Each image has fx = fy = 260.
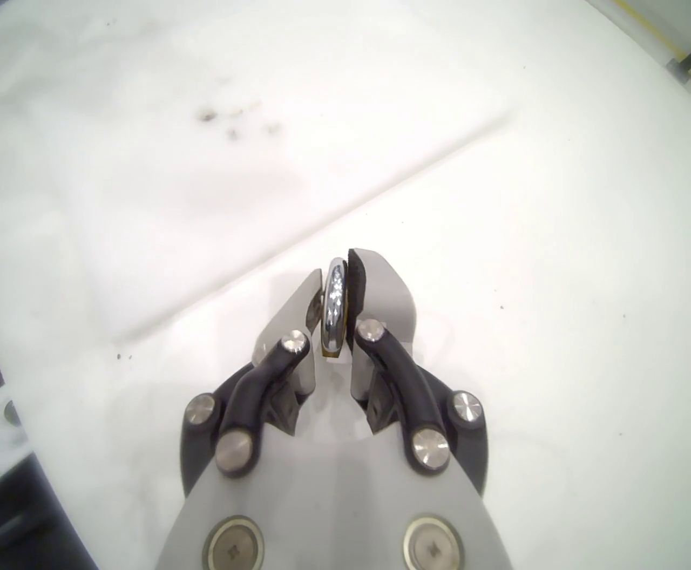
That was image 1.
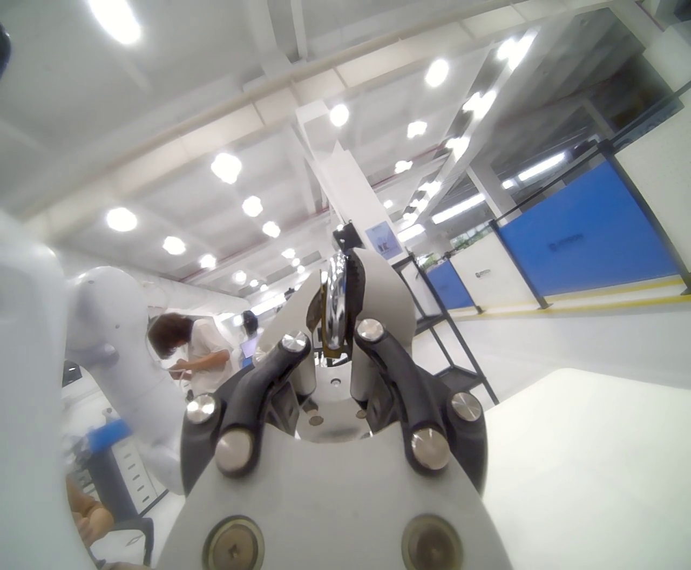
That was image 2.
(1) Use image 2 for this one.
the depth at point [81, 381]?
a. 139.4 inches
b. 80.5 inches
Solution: a
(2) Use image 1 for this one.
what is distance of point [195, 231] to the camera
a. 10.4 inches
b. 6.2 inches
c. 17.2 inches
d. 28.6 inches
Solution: b
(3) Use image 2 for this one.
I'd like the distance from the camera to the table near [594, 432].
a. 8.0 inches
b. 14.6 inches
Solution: b
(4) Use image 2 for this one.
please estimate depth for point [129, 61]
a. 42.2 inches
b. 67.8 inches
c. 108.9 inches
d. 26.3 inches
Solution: c
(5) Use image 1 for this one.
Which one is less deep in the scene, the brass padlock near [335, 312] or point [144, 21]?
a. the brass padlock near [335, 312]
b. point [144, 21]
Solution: a
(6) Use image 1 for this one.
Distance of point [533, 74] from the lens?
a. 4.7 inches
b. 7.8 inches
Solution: b
